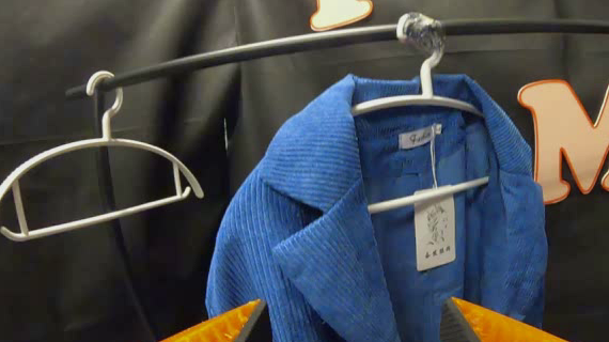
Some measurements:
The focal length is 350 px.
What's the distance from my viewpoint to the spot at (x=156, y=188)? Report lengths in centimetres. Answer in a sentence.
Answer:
The spot at (x=156, y=188) is at a depth of 66.0 centimetres.
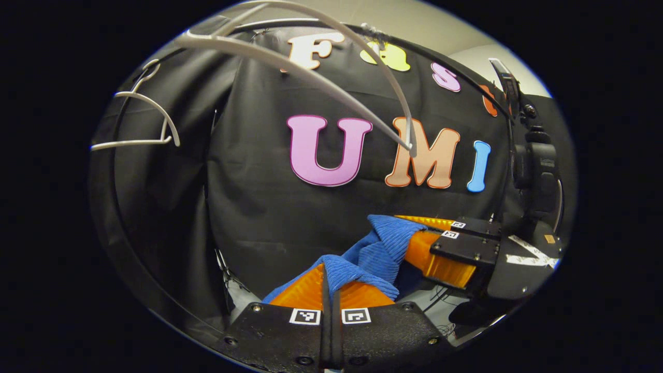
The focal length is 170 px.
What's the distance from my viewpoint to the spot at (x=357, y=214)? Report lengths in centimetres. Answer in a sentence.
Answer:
The spot at (x=357, y=214) is at a depth of 57.2 centimetres.
